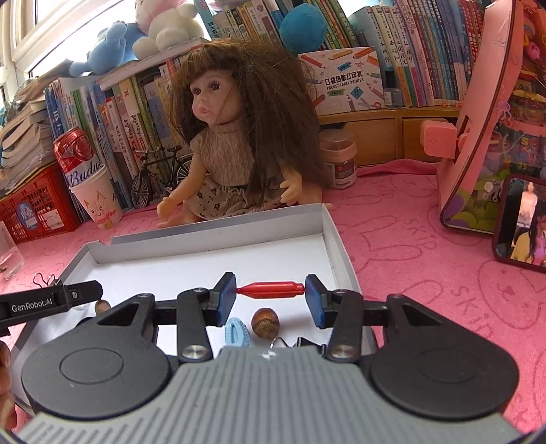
Is pixel (297, 47) in excess of 29 inches from the lens? Answer yes or no. No.
How far into the scene is pixel (198, 220), counting from the camera? Use a full sentence. In camera coordinates, pixel (198, 220) has a depth of 12.5 inches.
What's the camera depth reading for pixel (228, 151)? Use a full sentence. The distance from the camera to pixel (228, 151) is 11.7 inches.
Work out how far pixel (185, 240) is from the camera's viewpoint. Use a full sentence. In camera coordinates, pixel (185, 240) has a depth of 10.3 inches.
Report the point-to-point distance between pixel (185, 240) and pixel (297, 47). Use a full sentence. Pixel (297, 47) lies at a distance from pixel (185, 240) of about 11.9 inches.
